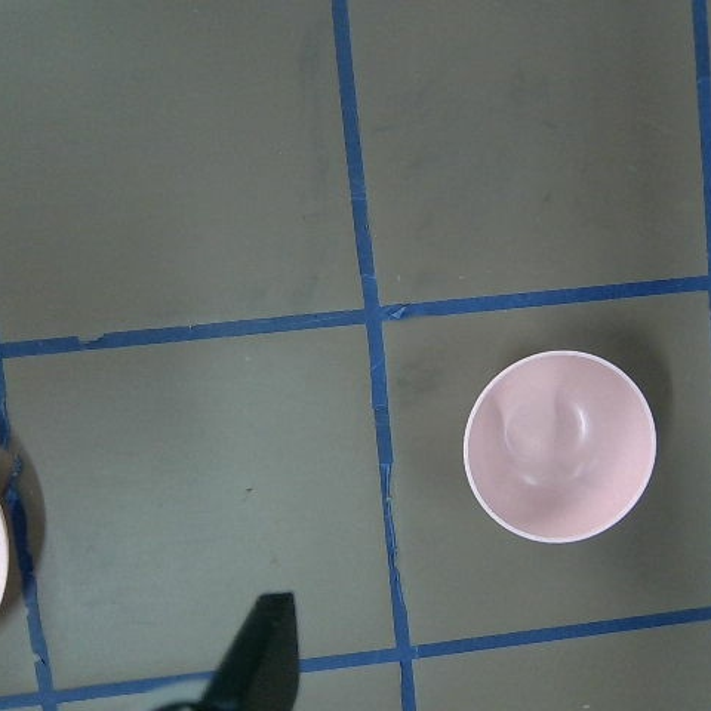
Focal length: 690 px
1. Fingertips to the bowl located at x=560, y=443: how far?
31.4 centimeters
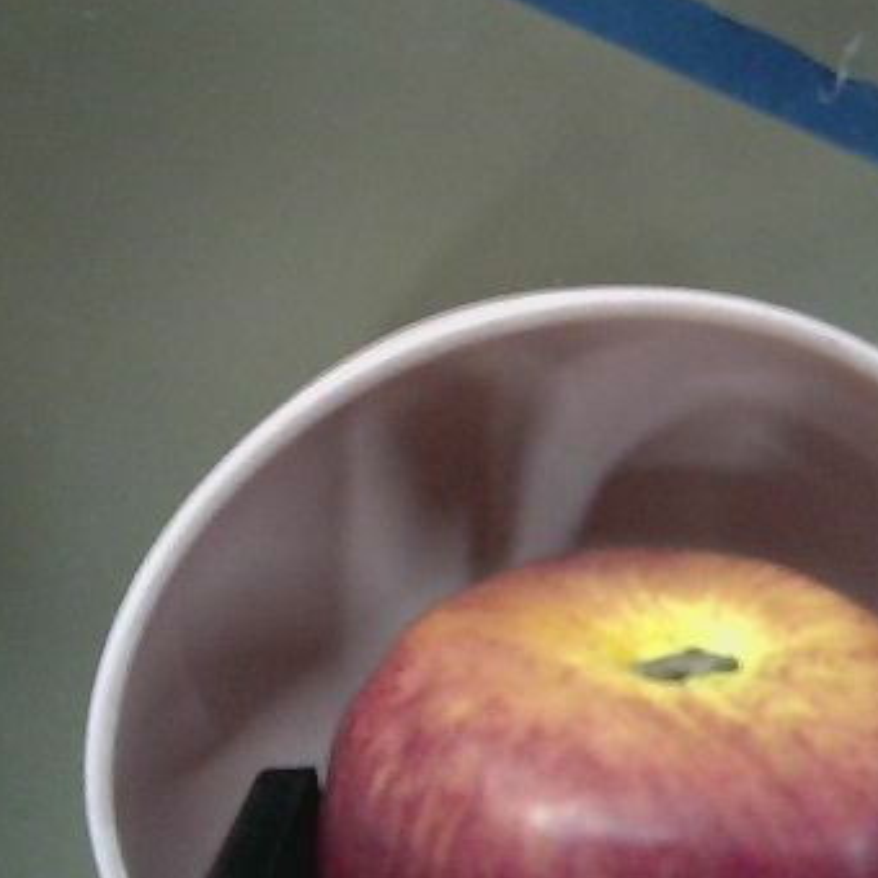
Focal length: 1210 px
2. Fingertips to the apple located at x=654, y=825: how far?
4.8 centimeters
